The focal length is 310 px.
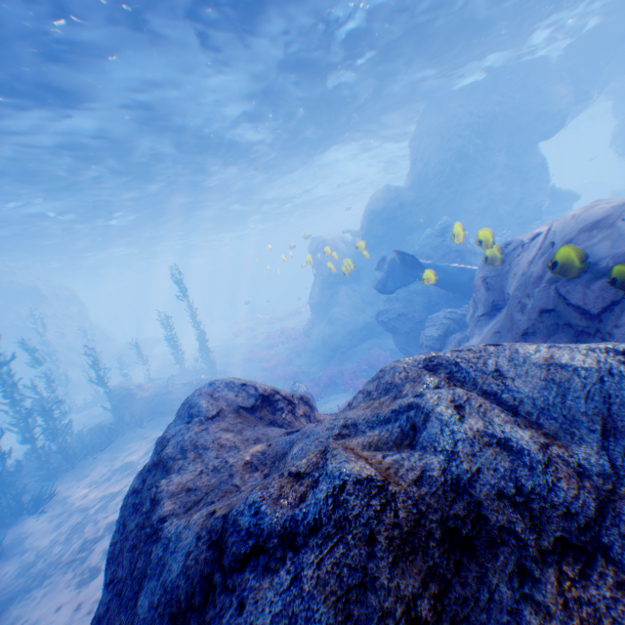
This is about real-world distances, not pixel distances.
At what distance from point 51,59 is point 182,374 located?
18547 millimetres

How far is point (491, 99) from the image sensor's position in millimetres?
19188

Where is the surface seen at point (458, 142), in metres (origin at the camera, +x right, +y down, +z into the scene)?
(9.11, -10.63, 19.50)

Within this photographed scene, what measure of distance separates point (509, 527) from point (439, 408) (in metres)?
0.69

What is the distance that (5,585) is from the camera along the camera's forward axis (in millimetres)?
6902

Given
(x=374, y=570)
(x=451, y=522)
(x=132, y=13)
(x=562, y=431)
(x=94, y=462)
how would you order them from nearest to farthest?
(x=374, y=570) → (x=451, y=522) → (x=562, y=431) → (x=132, y=13) → (x=94, y=462)

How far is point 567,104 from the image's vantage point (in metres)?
18.8

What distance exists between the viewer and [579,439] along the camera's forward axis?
1.94 m

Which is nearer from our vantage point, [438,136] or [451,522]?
[451,522]

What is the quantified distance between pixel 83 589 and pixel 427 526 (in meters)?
6.58

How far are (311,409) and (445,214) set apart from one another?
66.2 feet

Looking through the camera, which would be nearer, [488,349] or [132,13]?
[488,349]

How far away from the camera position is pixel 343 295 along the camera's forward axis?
21734mm

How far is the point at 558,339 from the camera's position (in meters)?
4.63

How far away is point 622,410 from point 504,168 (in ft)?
78.2

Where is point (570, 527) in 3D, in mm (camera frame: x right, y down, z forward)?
(1276, 1064, 1544)

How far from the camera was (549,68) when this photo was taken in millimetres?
19312

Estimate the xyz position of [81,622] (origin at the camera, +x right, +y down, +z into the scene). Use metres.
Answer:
(-3.24, 4.35, 4.38)

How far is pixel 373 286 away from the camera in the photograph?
14.4m

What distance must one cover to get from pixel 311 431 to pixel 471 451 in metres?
1.29

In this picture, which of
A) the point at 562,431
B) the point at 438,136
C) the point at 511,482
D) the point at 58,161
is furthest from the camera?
the point at 438,136

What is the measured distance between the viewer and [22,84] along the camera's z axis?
31.7 ft

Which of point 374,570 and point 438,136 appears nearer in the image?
point 374,570
